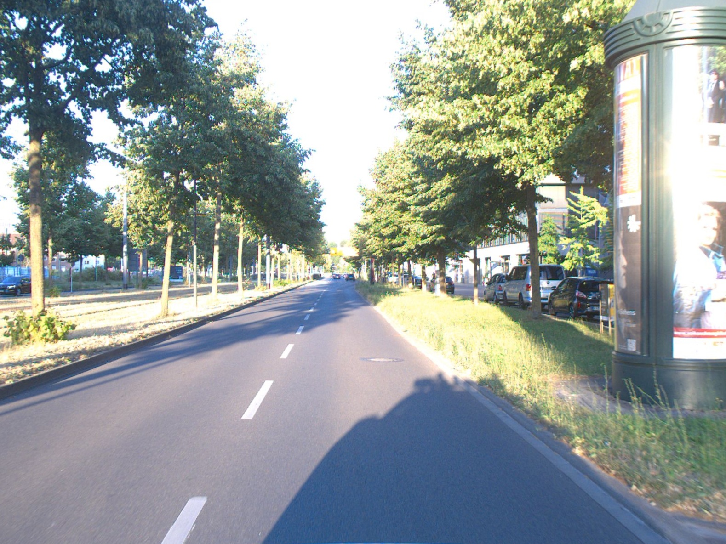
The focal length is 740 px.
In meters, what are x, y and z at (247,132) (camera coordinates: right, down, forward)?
(-5.08, -5.82, 32.38)

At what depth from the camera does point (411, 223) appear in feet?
136

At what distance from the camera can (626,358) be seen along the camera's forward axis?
915 cm

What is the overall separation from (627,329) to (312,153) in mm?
26041

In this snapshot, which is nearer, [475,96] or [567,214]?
[475,96]

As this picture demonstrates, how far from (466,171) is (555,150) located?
11434 mm

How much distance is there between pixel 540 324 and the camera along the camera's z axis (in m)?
21.2

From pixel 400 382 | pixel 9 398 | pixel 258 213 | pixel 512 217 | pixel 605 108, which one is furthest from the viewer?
pixel 258 213

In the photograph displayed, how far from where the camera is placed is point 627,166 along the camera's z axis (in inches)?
358

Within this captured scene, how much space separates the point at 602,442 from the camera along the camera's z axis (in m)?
6.37

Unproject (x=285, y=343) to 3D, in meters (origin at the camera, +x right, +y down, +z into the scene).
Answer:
(-1.78, 1.56, 16.94)

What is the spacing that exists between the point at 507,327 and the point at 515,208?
520 cm

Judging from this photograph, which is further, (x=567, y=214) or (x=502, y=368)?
(x=567, y=214)

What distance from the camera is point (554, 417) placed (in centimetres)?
773

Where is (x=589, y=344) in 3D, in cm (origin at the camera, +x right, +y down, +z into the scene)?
(495, 151, 1636)

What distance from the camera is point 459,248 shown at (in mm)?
41360

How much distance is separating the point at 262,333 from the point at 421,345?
469cm

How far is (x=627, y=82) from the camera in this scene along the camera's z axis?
30.0 ft

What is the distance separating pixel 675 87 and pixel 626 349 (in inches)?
119

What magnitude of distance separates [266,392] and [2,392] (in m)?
3.21

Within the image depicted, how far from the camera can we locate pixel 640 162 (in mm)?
8949

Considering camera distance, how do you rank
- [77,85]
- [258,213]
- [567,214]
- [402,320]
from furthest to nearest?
[567,214] → [258,213] → [402,320] → [77,85]

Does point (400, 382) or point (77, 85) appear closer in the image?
point (400, 382)
